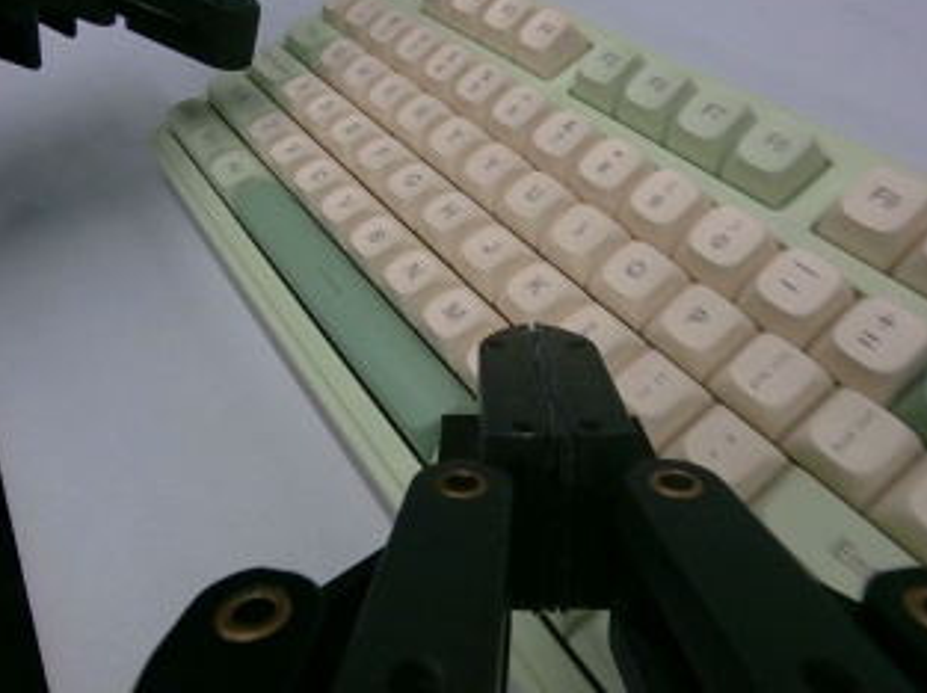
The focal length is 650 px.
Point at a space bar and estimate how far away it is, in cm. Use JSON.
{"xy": [419, 389], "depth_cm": 15.0}
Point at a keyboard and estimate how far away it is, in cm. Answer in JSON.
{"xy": [466, 170], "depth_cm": 18.5}
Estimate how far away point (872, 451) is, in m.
0.12
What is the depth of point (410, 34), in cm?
22.4
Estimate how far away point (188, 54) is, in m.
0.21
